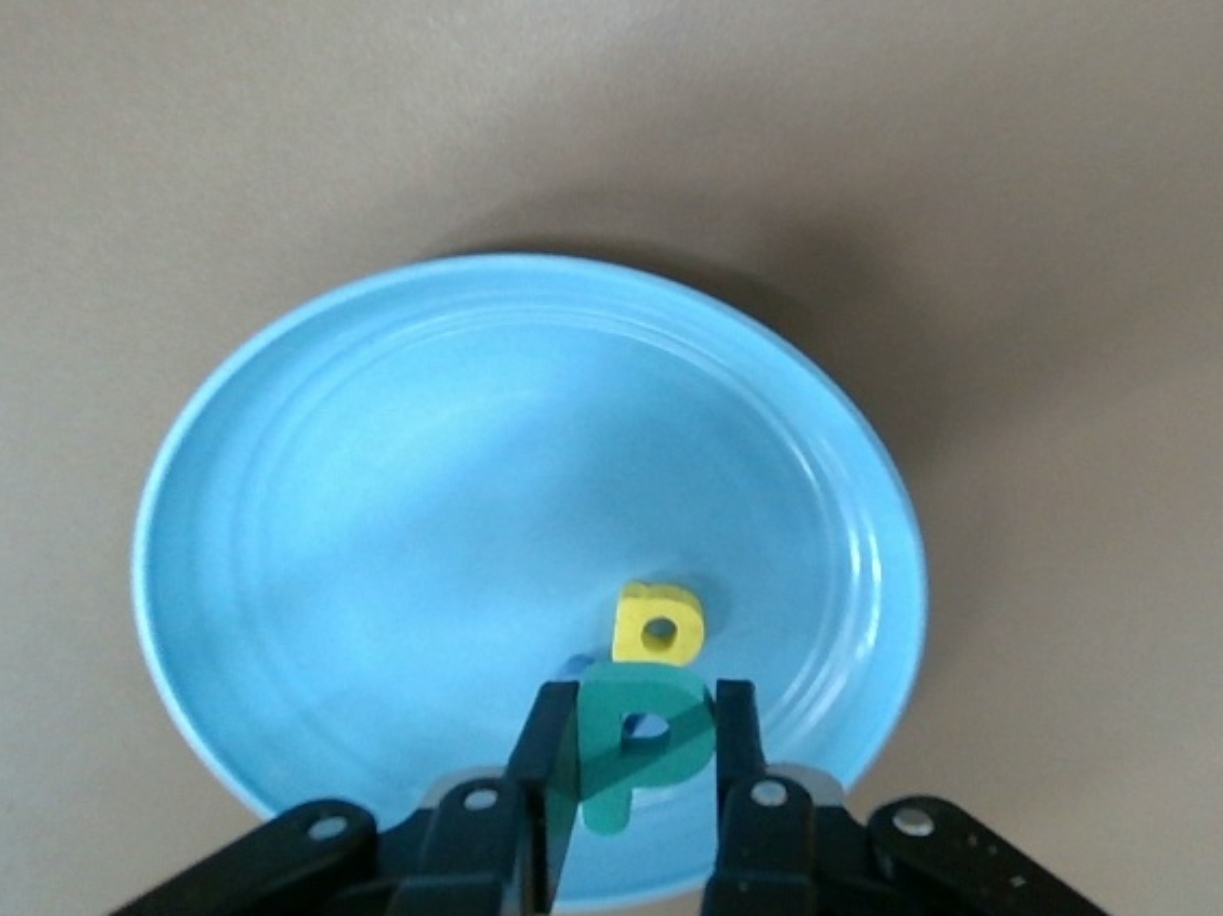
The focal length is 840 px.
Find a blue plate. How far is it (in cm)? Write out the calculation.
Position in the image: (403, 505)
Edge pixels: (134, 567), (906, 498)
Size in the image = sqrt((906 - 134)^2 + (567 - 498)^2) = 775 px
Real size: about 18.5 cm
Distance = focal length * real size / size in the image = 840 * 18.5 / 775 = 20.1 cm
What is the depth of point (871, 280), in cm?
20.7
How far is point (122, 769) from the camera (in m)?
0.254
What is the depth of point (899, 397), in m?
0.219
